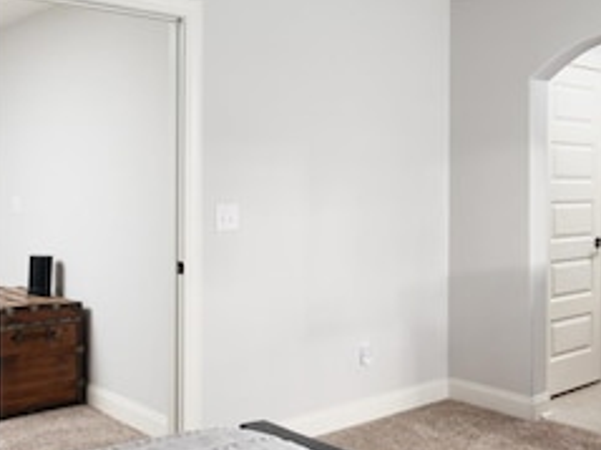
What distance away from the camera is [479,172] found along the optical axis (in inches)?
185

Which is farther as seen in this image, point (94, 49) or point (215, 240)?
point (94, 49)

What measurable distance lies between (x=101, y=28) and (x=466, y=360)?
2.99 meters

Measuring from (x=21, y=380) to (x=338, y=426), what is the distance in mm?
1870

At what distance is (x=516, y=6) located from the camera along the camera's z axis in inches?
174

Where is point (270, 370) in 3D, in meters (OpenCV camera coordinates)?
(-0.14, 0.75, 4.11)

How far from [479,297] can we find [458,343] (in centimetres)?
34

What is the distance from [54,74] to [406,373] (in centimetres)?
299

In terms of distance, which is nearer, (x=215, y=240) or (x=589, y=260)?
(x=215, y=240)

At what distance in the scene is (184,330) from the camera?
379cm

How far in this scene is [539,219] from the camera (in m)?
4.51

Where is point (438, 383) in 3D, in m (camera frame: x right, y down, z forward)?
(0.88, 0.99, 4.87)

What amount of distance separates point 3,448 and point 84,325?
987 millimetres

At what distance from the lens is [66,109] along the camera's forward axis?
17.0ft

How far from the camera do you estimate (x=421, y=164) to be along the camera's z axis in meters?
4.75

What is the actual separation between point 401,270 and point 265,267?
3.21ft

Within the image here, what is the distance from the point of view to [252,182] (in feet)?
13.1

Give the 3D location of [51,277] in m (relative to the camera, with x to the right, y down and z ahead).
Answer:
(-1.58, 0.34, 5.24)

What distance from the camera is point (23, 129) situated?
18.4 ft

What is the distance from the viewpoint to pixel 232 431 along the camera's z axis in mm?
2302
